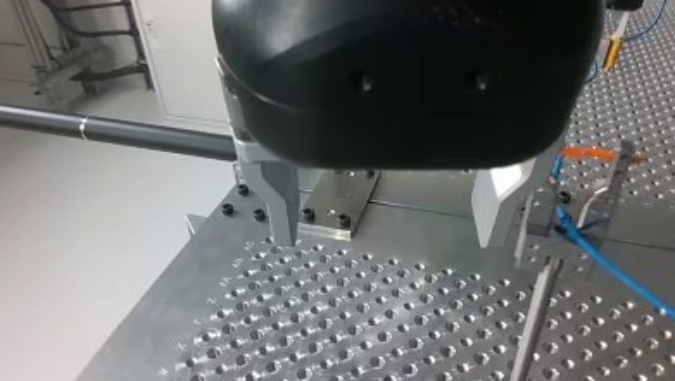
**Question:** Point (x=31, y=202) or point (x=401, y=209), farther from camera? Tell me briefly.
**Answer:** Point (x=31, y=202), it's more distant.

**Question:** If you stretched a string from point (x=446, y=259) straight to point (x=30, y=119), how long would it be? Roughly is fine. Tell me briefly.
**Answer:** About 56 centimetres, straight-line.

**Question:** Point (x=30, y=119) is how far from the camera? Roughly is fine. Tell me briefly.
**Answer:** Maybe 67 centimetres.

